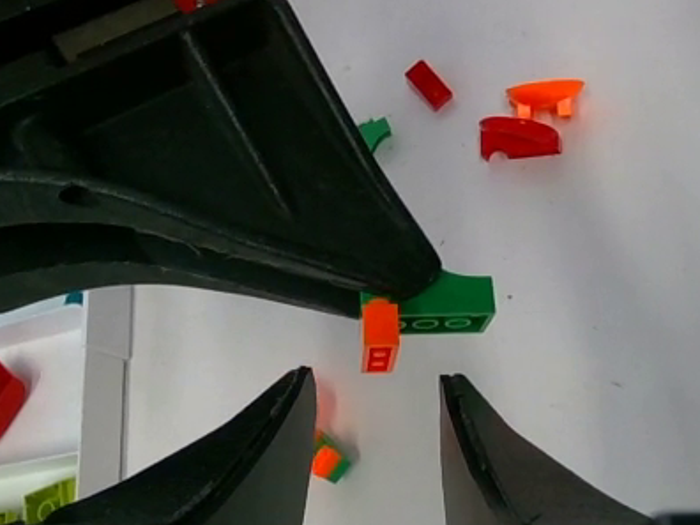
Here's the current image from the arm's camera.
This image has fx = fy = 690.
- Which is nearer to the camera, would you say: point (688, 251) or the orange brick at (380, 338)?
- Comparing how far point (688, 251) and the orange brick at (380, 338) are from the camera, the nearer is the orange brick at (380, 338).
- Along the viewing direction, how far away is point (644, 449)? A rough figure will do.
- The photo places point (644, 449) at a depth of 34 cm.
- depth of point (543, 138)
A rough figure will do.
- In this image, the depth of point (543, 138) is roughly 41 cm.
